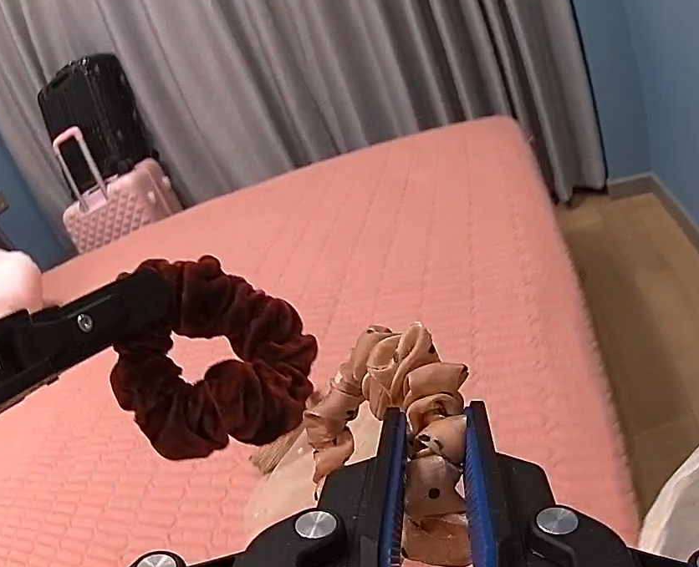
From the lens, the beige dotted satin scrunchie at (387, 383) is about 13.0 centimetres away.
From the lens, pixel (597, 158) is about 158.6 centimetres away.
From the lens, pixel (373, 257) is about 79.9 centimetres away.
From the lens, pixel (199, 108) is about 175.0 centimetres away.
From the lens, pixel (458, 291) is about 63.2 centimetres away.
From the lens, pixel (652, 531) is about 26.8 centimetres away.
